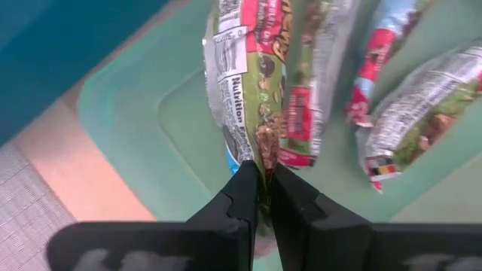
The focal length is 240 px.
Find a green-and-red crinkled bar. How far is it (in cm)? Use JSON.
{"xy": [248, 83], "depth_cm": 9.5}
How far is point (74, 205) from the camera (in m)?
0.17
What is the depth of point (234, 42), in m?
0.10
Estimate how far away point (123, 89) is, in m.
0.17
